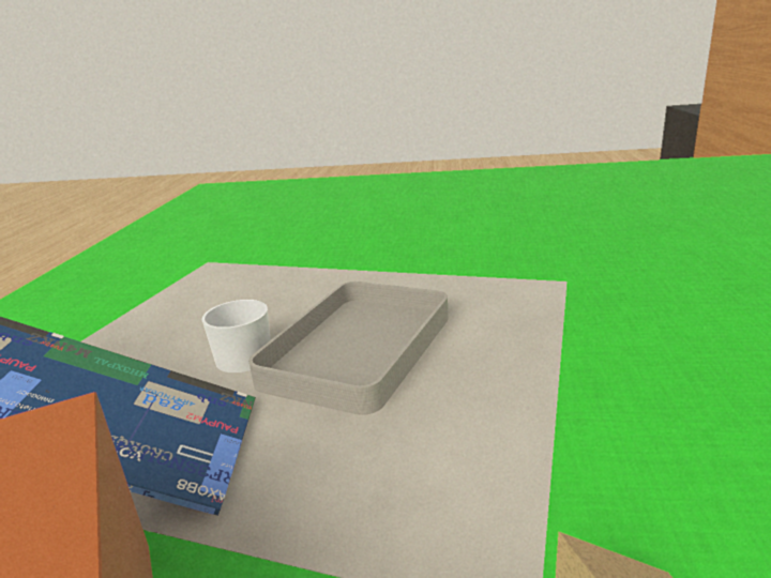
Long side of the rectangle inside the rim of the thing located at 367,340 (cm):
11.3
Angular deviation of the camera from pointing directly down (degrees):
66
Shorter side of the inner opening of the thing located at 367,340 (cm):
7.4
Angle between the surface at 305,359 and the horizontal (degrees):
0
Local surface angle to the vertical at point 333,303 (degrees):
1
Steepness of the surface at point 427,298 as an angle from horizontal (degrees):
90
